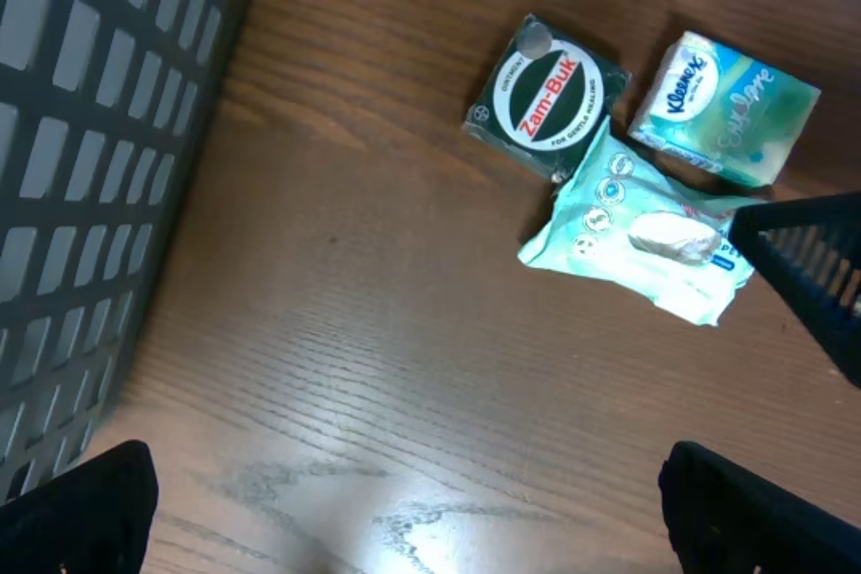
Hit the green-and-white tissue pack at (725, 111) from its left side, as seen in the image: would it move toward the picture's middle?
Answer: no
Scanning the photo bottom row first and moving up, which gets encountered earlier, the green-and-white tissue pack or the teal wipes packet at (635, 231)?
Answer: the teal wipes packet
Would someone who claims the green-and-white tissue pack lies left of the image centre be mistaken?
Answer: yes
Which side of the image has the teal wipes packet at (635, 231) in it, left or right?
Answer: right
